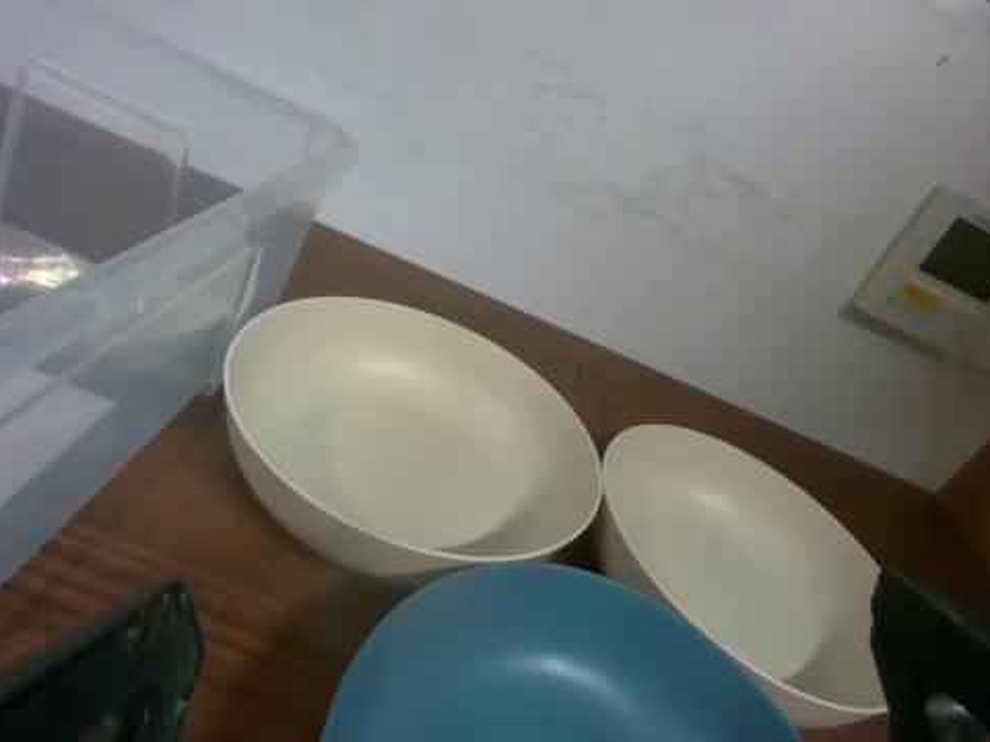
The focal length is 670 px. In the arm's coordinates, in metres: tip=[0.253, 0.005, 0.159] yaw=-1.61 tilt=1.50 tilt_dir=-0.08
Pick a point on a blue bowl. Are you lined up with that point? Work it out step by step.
Blue bowl: pixel (526, 652)
Where the gripper would land, going straight down: below the picture
Error right in the picture ~ 0.077 m
Error up in the picture ~ 0.129 m
Picture right, in the arm's axes = (cos(yaw), sin(yaw)) = (cos(-1.61), sin(-1.61)) = (-0.039, -0.999)
Picture up, in the arm's axes = (-sin(yaw), cos(yaw)) = (0.999, -0.039)
Move = error right * picture right + error up * picture up = 0.077 * (-0.039, -0.999) + 0.129 * (0.999, -0.039) = (0.126, -0.082) m
Goal = tip + move = (0.253, 0.005) + (0.126, -0.082) = (0.379, -0.077) m
Distance to move = sqrt(0.126**2 + (-0.082)**2) = 0.150 m
Lined up (within 0.02 m)? 0.150 >= 0.02, so no
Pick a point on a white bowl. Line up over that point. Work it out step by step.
White bowl: pixel (415, 454)
Where the gripper would land, going straight down: below the picture
Error right in the picture ~ 0.013 m
Error up in the picture ~ 0.257 m
Picture right, in the arm's axes = (cos(yaw), sin(yaw)) = (cos(-1.61), sin(-1.61)) = (-0.039, -0.999)
Picture up, in the arm's axes = (-sin(yaw), cos(yaw)) = (0.999, -0.039)
Move = error right * picture right + error up * picture up = 0.013 * (-0.039, -0.999) + 0.257 * (0.999, -0.039) = (0.256, -0.023) m
Goal = tip + move = (0.253, 0.005) + (0.256, -0.023) = (0.509, -0.018) m
Distance to move = sqrt(0.256**2 + (-0.023)**2) = 0.257 m
Lined up already (within 0.02 m)? 0.257 >= 0.02, so no
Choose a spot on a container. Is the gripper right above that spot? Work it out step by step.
Container: pixel (100, 182)
Where the gripper would land, going straight down: below the picture
Error right in the picture ~ -0.217 m
Error up in the picture ~ 0.329 m
Picture right, in the arm's axes = (cos(yaw), sin(yaw)) = (cos(-1.61), sin(-1.61)) = (-0.039, -0.999)
Picture up, in the arm's axes = (-sin(yaw), cos(yaw)) = (0.999, -0.039)
Move = error right * picture right + error up * picture up = -0.217 * (-0.039, -0.999) + 0.329 * (0.999, -0.039) = (0.337, 0.204) m
Goal = tip + move = (0.253, 0.005) + (0.337, 0.204) = (0.590, 0.209) m
Distance to move = sqrt(0.337**2 + 0.204**2) = 0.394 m
Lined up (within 0.02 m)? 0.394 >= 0.02, so no
